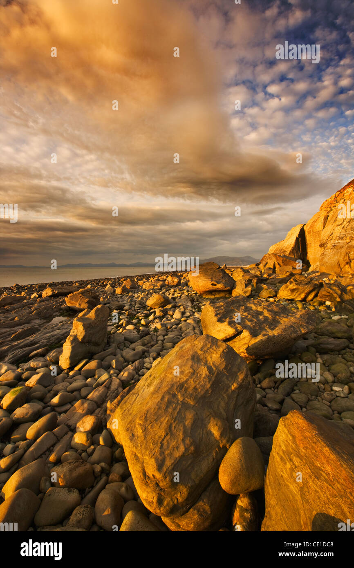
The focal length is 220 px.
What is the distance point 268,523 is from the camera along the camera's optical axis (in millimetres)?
2645

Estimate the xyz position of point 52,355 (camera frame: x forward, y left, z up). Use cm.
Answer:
(741, 416, -238)

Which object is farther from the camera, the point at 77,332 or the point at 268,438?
the point at 77,332

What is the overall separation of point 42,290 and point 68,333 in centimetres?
2375

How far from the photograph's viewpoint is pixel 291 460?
2697mm

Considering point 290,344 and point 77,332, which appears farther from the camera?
point 77,332

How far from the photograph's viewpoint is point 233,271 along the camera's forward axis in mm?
20984

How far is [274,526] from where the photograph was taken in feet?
8.51

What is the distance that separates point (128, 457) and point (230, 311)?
203 inches

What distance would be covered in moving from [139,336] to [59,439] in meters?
5.02

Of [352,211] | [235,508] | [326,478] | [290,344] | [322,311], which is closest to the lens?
[326,478]

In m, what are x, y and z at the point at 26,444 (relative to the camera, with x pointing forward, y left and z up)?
(4.23, 2.87, -3.06)

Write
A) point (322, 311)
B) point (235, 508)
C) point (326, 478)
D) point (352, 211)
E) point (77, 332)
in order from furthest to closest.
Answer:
point (352, 211), point (322, 311), point (77, 332), point (235, 508), point (326, 478)

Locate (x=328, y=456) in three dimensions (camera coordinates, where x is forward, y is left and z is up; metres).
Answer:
(2.54, -1.74, -1.97)

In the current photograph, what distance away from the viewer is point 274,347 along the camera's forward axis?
19.8ft

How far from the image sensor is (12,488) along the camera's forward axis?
3.36 m

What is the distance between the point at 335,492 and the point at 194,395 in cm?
186

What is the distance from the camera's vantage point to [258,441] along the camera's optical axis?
3689mm

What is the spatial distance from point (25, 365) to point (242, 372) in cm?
683

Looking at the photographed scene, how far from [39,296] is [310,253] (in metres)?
29.8

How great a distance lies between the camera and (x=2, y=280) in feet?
206

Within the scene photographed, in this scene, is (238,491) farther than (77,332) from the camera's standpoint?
No
